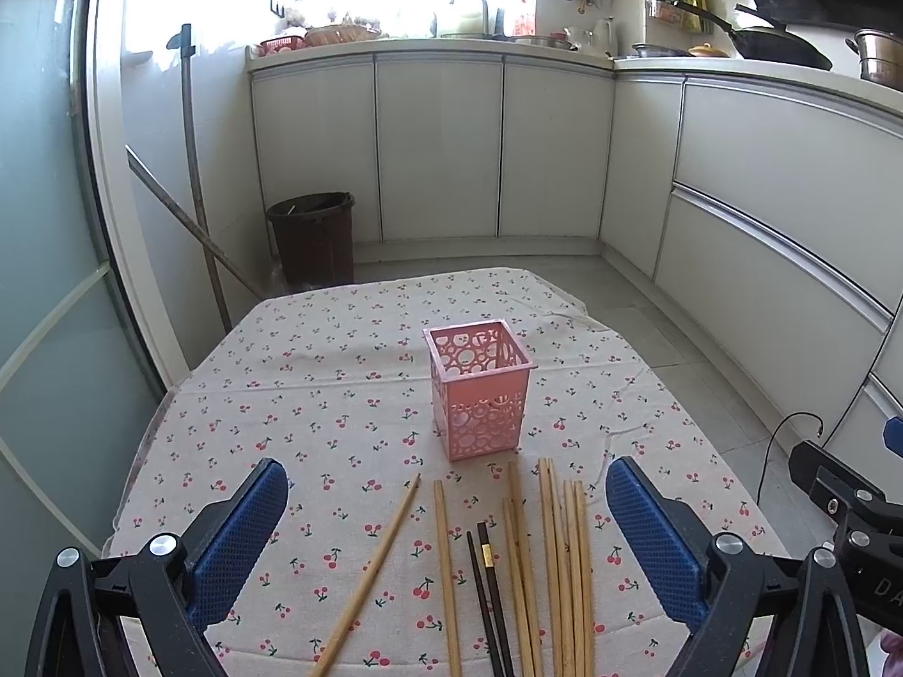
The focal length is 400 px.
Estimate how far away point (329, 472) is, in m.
0.342
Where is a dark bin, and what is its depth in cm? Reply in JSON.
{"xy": [312, 225], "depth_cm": 96.7}
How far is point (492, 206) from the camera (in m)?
1.288
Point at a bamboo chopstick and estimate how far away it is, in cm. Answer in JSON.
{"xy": [372, 572], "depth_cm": 26.1}
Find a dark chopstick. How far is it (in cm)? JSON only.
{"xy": [486, 618], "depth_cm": 23.2}
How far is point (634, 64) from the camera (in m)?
0.882
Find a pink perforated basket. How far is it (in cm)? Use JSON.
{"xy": [486, 410], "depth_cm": 32.4}
